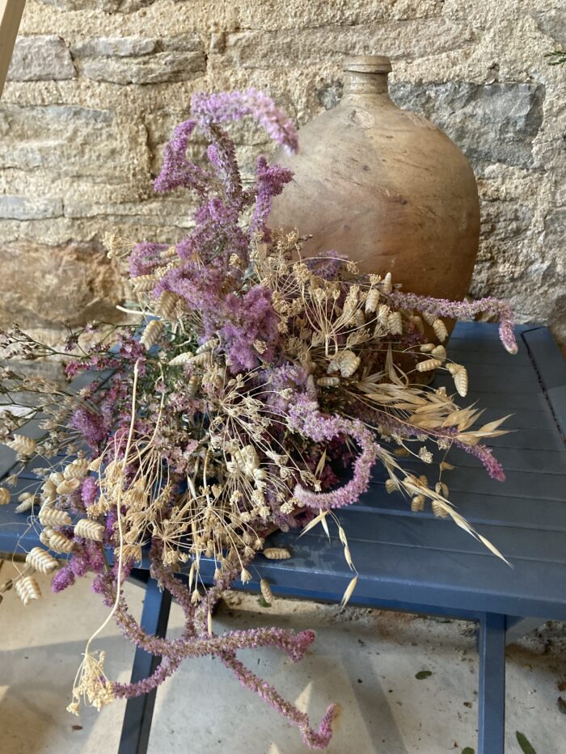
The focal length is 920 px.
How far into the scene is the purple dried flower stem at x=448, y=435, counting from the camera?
About 1.05 meters.
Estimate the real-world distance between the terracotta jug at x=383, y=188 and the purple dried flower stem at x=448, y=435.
About 0.35 meters.
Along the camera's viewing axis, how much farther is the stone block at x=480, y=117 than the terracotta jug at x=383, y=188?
About 0.29 meters.
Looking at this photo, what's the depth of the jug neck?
About 1.25 meters.
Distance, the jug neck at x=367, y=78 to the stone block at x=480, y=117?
About 0.31 meters.
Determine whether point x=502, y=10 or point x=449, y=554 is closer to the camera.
Point x=449, y=554.
